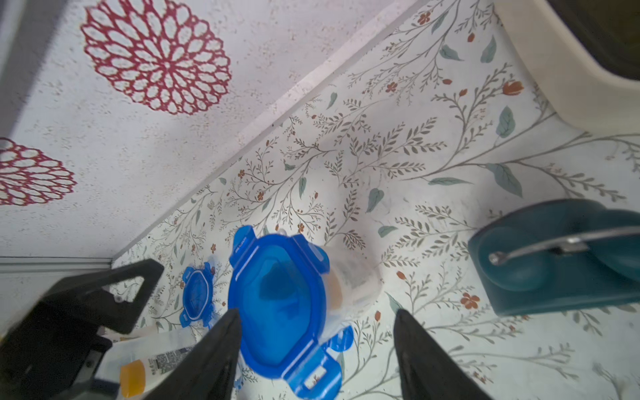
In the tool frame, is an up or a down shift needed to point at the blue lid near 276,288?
down
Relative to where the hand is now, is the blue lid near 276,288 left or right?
left
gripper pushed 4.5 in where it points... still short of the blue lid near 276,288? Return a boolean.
false
